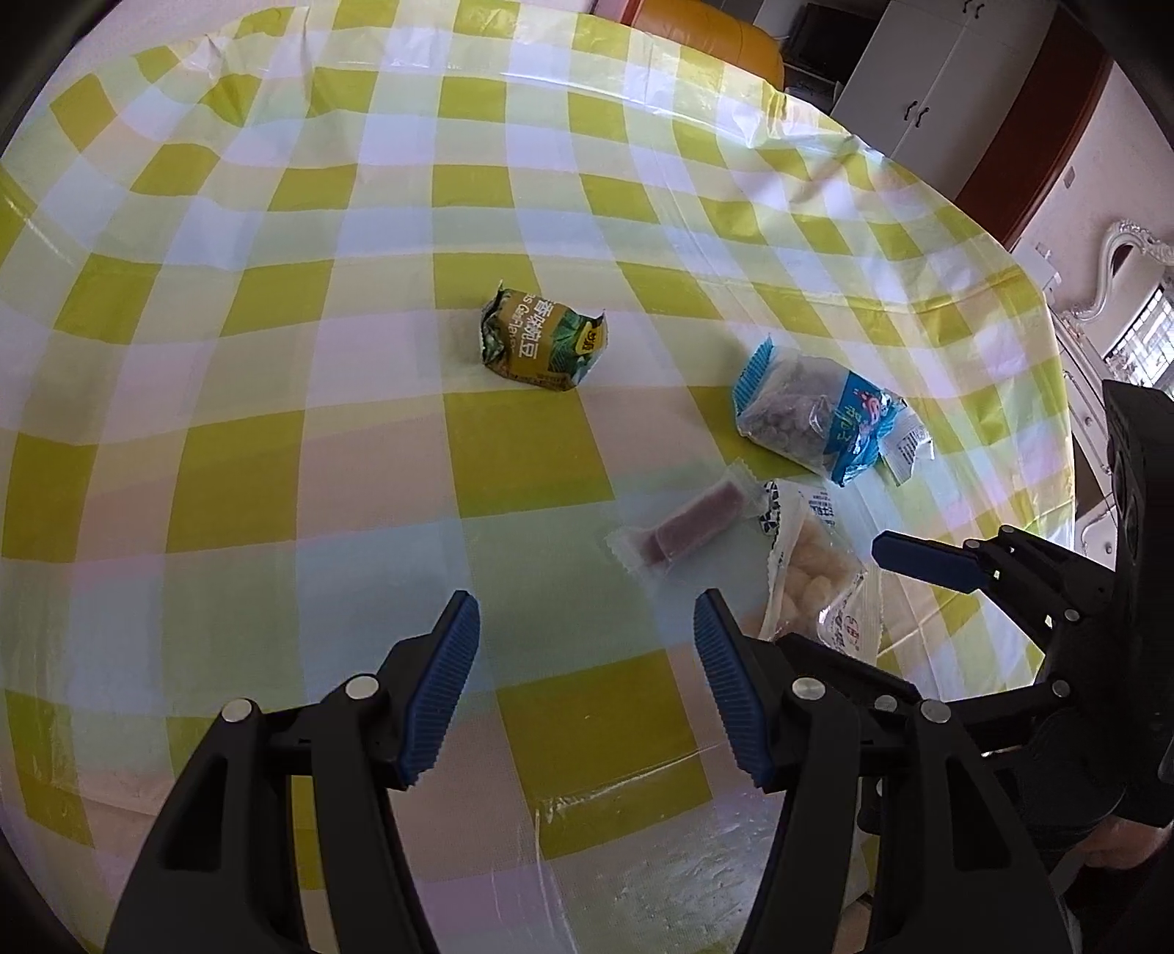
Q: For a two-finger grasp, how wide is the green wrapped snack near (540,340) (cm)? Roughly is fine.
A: About 5 centimetres
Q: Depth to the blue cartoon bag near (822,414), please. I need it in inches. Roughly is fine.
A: About 7 inches
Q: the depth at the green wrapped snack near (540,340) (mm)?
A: About 171 millimetres
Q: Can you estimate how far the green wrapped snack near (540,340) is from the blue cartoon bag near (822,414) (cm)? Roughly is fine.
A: About 12 centimetres
